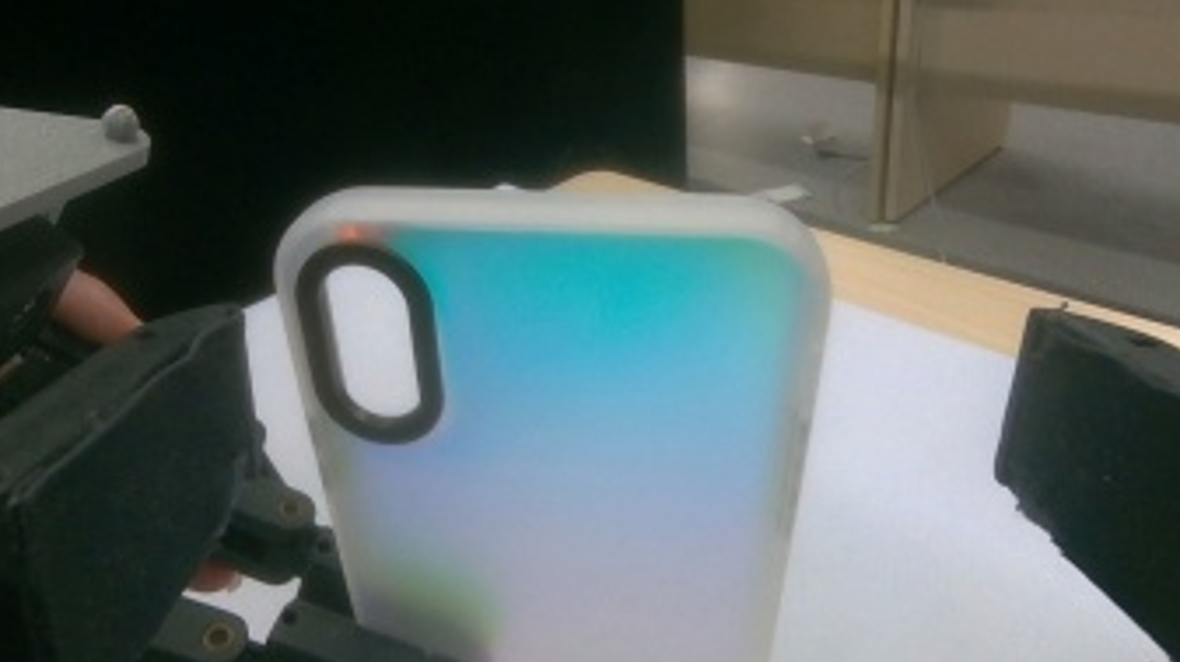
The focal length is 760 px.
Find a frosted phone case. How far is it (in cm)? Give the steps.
Pixel: (561, 520)
Edge pixels: (316, 443), (803, 443)
Size in the image = 803 - 316 = 487 px
True size ~ 6.0 cm
Distance = focal length * true size / size in the image = 760 * 6.0 / 487 = 9.4 cm
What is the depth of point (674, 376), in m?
0.09
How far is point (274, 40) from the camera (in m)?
0.97
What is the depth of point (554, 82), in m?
1.54
